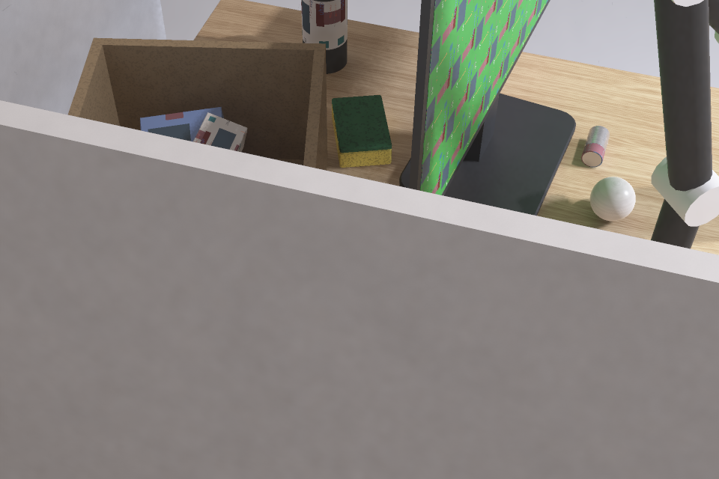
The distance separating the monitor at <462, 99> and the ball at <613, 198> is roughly 0.8 feet.
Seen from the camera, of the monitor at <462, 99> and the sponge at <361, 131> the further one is the sponge.
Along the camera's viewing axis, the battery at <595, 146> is 4.1 feet out.
